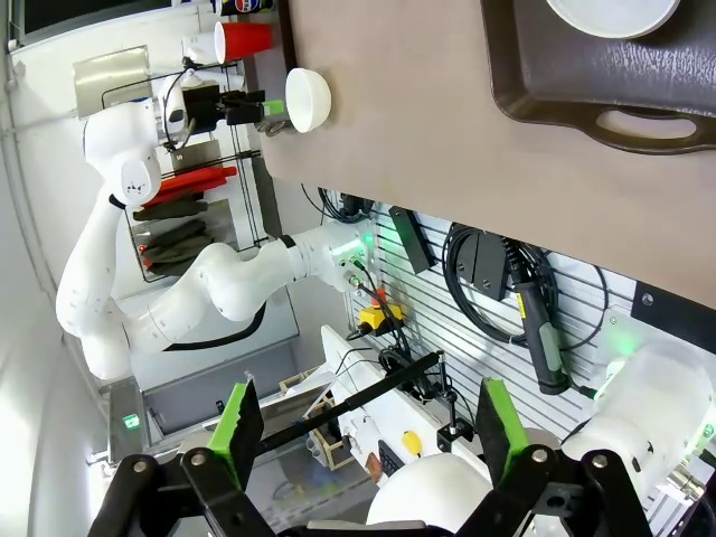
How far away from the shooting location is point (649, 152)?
0.217 metres

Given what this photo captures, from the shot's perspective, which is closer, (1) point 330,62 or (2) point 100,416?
(1) point 330,62

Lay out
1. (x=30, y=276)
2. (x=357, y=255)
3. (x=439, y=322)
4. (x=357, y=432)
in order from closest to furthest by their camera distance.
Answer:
(x=439, y=322) → (x=357, y=255) → (x=357, y=432) → (x=30, y=276)

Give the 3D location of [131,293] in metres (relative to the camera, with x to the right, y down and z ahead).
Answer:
(-2.646, 0.185, 4.195)

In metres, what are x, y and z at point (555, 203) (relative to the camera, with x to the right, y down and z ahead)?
(0.184, -0.070, 0.346)

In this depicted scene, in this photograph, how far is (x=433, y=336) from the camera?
2.892 ft

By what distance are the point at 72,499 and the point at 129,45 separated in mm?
4574

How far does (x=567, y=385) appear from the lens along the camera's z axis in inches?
20.94

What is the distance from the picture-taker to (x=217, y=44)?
743 millimetres

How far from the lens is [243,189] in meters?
4.593

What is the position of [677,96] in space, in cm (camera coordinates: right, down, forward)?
(22.9, -13.0, 20.4)

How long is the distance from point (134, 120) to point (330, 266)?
0.575 metres

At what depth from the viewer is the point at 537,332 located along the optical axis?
0.545 meters

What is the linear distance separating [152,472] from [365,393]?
596 mm

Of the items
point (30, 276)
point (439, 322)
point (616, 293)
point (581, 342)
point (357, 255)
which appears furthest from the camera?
point (30, 276)

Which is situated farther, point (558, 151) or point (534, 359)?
point (534, 359)

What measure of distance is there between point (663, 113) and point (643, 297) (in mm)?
269

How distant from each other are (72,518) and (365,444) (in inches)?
99.98

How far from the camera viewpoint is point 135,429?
11.095ft

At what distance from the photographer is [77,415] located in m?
3.005

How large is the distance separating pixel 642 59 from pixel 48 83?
5124 millimetres

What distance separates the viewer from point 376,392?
26.17 inches
